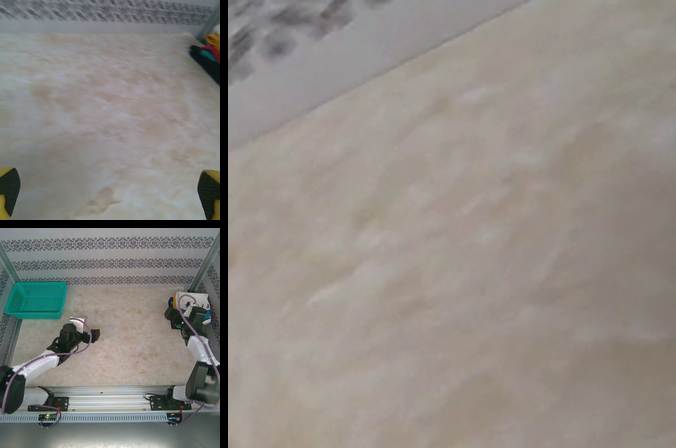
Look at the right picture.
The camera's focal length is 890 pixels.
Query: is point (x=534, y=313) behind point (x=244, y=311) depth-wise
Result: no
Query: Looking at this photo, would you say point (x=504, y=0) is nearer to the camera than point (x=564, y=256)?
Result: no
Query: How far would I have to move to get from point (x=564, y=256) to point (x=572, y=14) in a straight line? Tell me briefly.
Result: 0.143 m
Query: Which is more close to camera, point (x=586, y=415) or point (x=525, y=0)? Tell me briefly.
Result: Closer: point (x=586, y=415)
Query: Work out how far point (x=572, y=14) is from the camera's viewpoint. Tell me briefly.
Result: It's roughly 0.442 m from the lens.
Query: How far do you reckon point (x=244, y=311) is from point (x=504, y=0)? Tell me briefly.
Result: Estimated: 0.201 m.
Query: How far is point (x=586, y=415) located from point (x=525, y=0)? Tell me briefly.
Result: 0.238 m or so.
